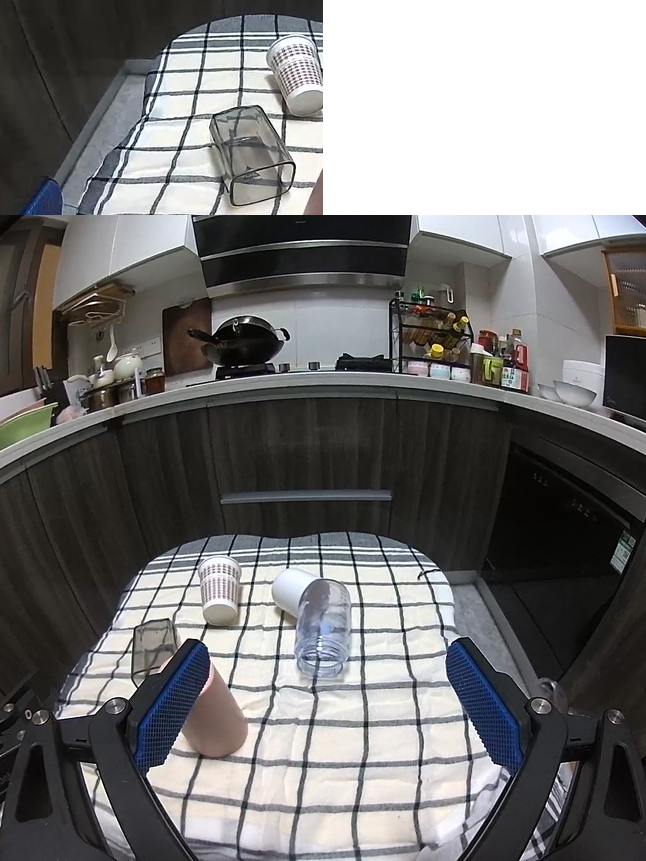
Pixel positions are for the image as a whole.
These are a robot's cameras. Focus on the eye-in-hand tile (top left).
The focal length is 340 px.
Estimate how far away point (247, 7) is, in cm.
106.9
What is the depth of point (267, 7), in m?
1.05
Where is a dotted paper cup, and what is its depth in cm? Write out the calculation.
Position in the image: (297, 75)
Edges: (276, 83), (321, 68)
Size in pixels = sqrt((321 - 276)^2 + (83 - 68)^2) = 47 px
Physical size: about 6.3 cm
Distance = focal length * physical size / size in pixels = 340 * 6.3 / 47 = 45.6 cm
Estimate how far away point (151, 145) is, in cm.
41.2
